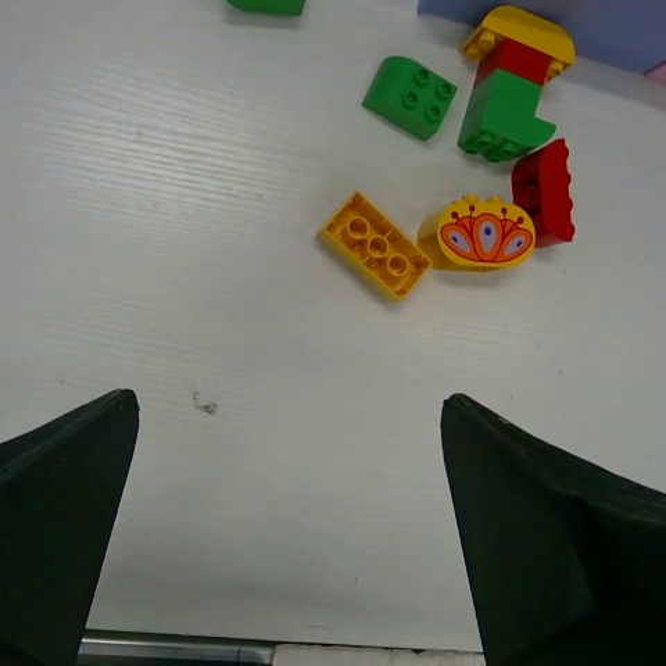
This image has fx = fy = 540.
Input: Asked which side of the flat yellow brick at (x=376, y=243) the red brick at (x=544, y=194) is on, which answer would be a lie, right or left?
a: left
b: right
Output: a
Input: If I nudge the red brick at (x=544, y=194) away from the flat yellow brick at (x=376, y=243), which way does it travel in the photo, right or left?
a: right
b: left
Output: a
